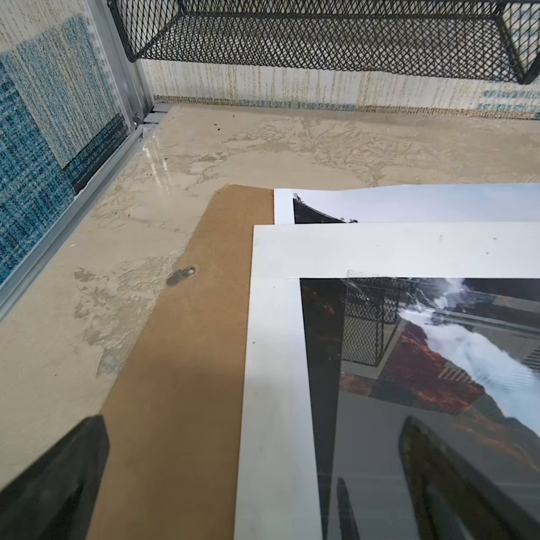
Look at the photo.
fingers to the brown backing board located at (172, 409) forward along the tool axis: 5.3 centimetres
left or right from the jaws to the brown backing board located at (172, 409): left
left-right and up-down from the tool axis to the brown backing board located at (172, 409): 4.1 centimetres left and 5.4 centimetres down
